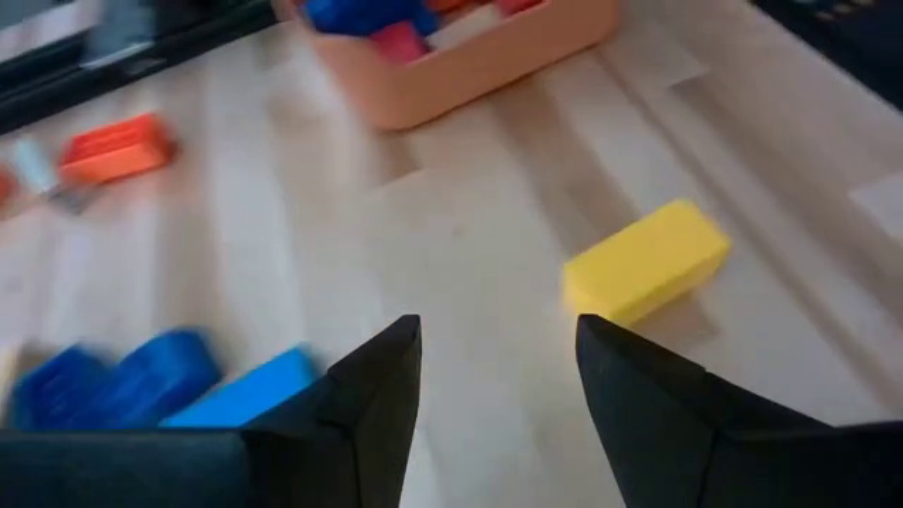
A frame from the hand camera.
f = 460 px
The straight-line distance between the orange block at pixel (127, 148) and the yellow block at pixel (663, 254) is 33 cm.
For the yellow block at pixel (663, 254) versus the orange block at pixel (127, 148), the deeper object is the orange block.
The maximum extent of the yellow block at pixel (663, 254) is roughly 7 cm.
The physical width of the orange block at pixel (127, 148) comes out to 4 cm.
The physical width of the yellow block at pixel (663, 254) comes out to 3 cm.
